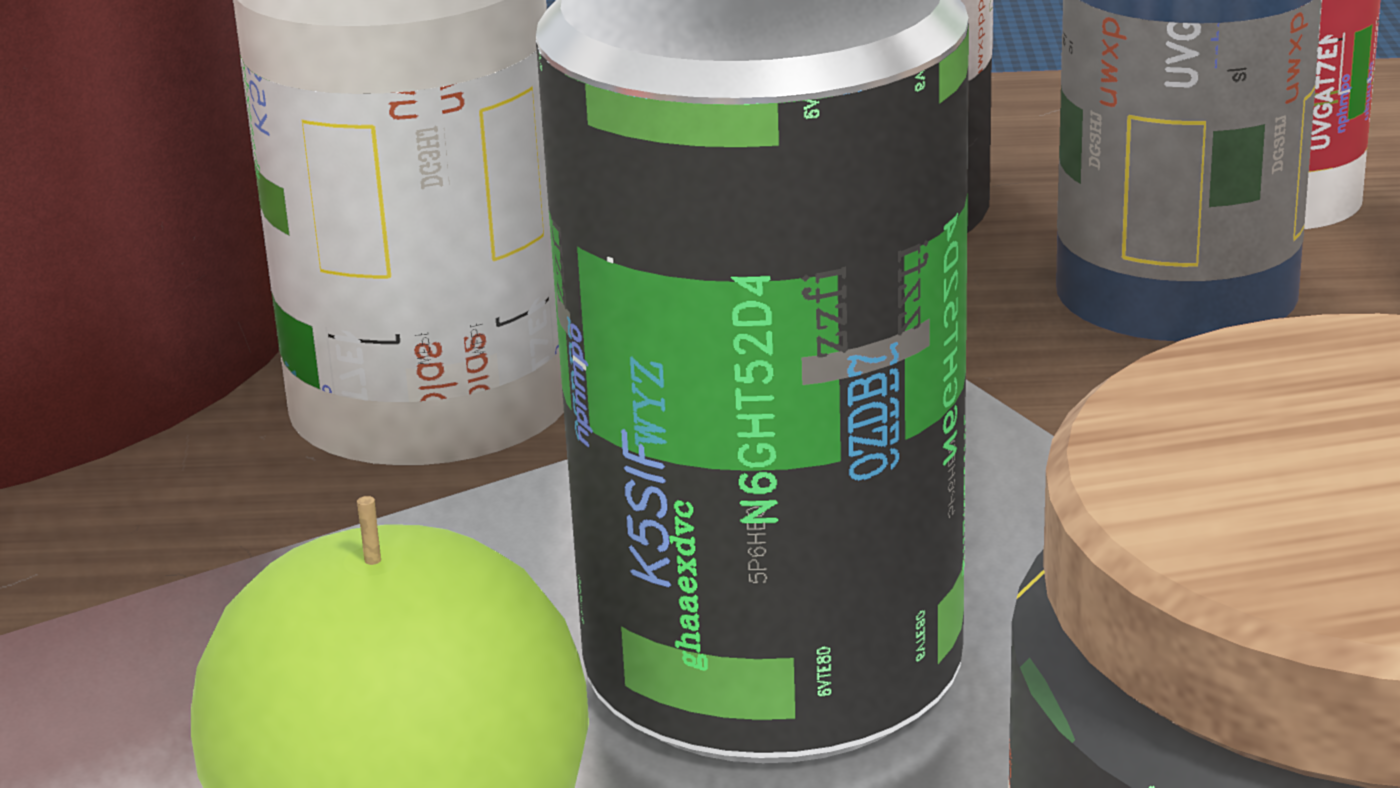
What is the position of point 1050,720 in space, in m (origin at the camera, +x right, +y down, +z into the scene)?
(0.034, 0.031, 0.240)

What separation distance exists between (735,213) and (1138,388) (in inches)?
4.48

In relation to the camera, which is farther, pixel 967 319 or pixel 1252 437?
pixel 967 319

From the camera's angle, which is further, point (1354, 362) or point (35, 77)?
point (35, 77)

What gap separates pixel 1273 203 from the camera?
0.549 meters

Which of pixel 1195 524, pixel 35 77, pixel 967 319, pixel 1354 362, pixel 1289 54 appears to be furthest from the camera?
pixel 967 319

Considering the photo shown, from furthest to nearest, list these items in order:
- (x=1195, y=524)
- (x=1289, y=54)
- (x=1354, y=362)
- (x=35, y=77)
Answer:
(x=1289, y=54), (x=35, y=77), (x=1354, y=362), (x=1195, y=524)

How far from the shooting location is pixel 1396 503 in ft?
0.770

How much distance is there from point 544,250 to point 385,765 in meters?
0.189

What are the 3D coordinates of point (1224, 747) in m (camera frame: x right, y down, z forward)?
(0.048, 0.032, 0.226)

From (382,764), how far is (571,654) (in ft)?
0.122

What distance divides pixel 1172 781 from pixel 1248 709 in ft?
0.039

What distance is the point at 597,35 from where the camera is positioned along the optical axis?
0.366 meters

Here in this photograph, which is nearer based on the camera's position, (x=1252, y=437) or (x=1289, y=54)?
(x=1252, y=437)

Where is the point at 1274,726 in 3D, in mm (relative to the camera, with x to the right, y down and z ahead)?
(51, 29, 220)

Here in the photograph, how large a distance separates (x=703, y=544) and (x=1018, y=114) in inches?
12.82

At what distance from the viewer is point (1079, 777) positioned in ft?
0.778

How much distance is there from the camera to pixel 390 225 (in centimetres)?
49.8

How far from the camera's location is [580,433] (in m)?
0.398

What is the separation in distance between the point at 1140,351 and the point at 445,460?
0.514ft

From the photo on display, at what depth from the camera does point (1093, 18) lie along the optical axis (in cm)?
53.7

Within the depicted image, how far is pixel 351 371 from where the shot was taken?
0.516 meters

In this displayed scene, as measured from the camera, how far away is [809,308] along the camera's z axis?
368mm
